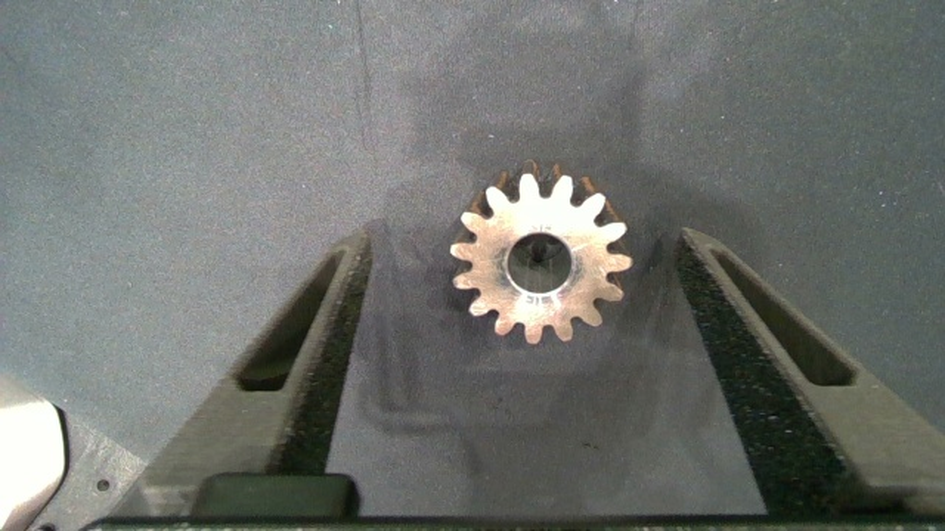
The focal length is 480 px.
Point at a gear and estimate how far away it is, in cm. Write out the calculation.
Pixel: (550, 216)
Opposite edges: (533, 175), (547, 325)
Span in pixels = √((547 − 533)² + (325 − 175)²) = 151 px
True span ≈ 3.7 cm
Depth = focal length × true span ÷ span in pixels = 480 × 3.7 ÷ 151 = 11.8 cm
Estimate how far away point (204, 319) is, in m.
0.157
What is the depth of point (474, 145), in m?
0.127
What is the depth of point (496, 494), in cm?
16.8
